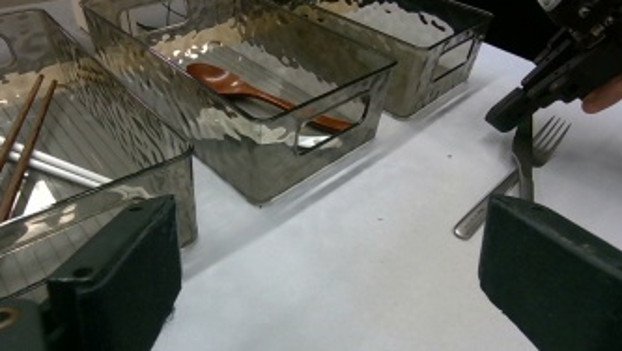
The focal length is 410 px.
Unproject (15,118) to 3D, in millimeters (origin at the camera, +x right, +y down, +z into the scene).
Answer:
(-262, -51, 351)

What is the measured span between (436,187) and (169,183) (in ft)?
0.718

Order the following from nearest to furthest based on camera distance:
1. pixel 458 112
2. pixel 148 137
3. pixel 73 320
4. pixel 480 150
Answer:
1. pixel 73 320
2. pixel 148 137
3. pixel 480 150
4. pixel 458 112

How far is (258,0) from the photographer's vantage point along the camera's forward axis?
0.428 m

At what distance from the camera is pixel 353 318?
0.241 m

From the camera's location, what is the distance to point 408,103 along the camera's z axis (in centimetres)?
40.3

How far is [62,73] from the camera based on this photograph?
38.4 cm

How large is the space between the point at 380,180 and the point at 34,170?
271 mm

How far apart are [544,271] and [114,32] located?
372 millimetres

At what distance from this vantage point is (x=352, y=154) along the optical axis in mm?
363

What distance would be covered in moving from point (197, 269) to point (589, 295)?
22.7 centimetres

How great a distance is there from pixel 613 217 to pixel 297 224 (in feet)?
0.856

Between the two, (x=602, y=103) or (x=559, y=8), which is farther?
(x=602, y=103)

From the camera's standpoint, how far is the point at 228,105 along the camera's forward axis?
0.873 feet

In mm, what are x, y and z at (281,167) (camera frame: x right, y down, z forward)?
(-22, -6, 293)

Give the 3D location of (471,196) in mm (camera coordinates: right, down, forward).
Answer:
(132, 18, 337)

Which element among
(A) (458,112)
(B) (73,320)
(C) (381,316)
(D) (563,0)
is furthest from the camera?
(A) (458,112)

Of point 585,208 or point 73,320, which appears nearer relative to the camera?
point 73,320

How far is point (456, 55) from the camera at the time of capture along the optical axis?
0.427 meters

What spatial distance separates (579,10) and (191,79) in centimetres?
28.7

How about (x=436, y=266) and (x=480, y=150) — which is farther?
(x=480, y=150)

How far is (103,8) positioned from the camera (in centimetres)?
39.0

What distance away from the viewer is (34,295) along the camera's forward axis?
199 mm
